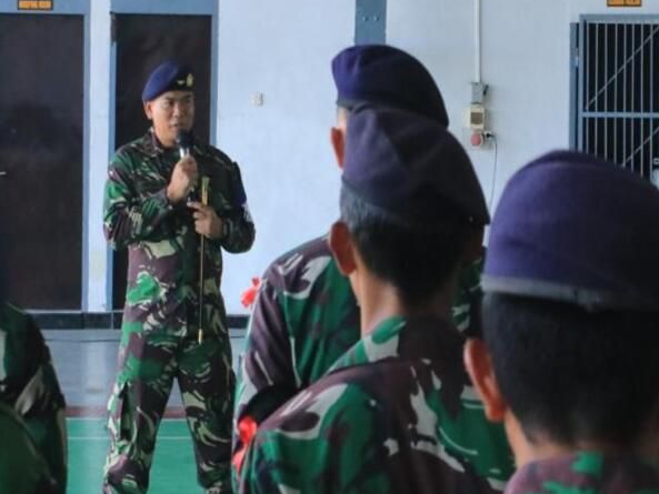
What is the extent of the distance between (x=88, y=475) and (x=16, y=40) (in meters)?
5.34

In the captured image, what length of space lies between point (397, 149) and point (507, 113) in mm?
9374

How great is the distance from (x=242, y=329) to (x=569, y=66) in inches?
130

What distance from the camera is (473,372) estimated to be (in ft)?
4.28

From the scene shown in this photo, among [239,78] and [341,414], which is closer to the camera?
[341,414]

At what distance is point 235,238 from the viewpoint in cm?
532

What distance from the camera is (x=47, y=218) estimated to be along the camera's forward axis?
11.2 m

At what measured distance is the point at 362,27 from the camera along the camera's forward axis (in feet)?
34.3

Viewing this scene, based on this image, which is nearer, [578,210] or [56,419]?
[578,210]

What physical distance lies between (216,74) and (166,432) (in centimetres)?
401

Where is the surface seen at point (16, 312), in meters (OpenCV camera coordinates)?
(-0.61, 0.13, 2.79)

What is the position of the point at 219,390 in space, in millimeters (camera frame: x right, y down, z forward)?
(-402, 523, 5293)

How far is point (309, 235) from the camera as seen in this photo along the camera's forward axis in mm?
11480

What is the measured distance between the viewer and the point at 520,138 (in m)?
11.3

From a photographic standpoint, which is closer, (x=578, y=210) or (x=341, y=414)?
(x=578, y=210)

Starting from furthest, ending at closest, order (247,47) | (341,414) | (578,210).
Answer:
(247,47)
(341,414)
(578,210)

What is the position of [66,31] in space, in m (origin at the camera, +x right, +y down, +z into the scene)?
(-2.04, -1.67, 11.09)

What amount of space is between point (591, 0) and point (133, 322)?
699cm

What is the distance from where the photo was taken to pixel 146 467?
5136 mm

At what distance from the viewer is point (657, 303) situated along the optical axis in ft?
3.91

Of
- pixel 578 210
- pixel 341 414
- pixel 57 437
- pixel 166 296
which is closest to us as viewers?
pixel 578 210

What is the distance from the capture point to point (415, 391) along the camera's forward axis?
1831 millimetres

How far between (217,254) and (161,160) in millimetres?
411
